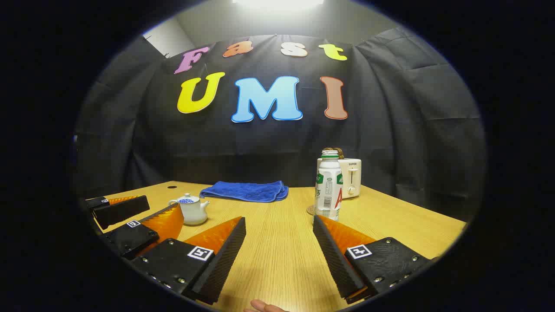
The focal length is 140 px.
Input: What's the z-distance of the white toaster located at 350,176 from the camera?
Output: ~0.45 m
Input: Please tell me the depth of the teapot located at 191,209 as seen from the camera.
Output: ~0.25 m
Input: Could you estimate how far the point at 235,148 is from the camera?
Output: ~0.65 m
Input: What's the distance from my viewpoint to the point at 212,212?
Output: ~0.34 m
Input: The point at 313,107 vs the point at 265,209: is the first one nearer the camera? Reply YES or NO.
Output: NO
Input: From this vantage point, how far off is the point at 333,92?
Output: ~0.66 m
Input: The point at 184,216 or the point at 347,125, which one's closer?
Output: the point at 184,216
